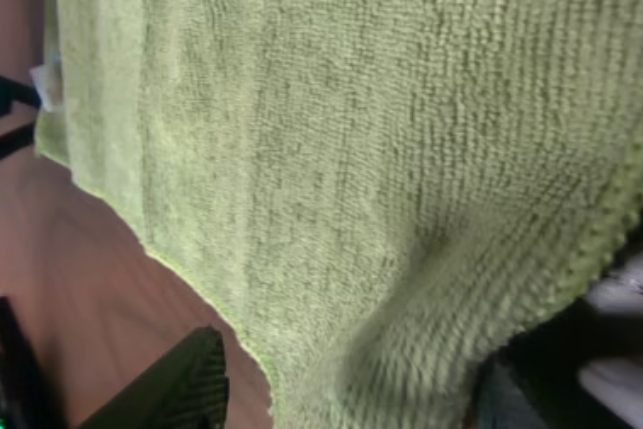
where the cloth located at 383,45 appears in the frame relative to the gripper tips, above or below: Above.
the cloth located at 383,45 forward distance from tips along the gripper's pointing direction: 28 millimetres.
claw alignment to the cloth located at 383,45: Right: 7 millimetres, then up: 49 millimetres.
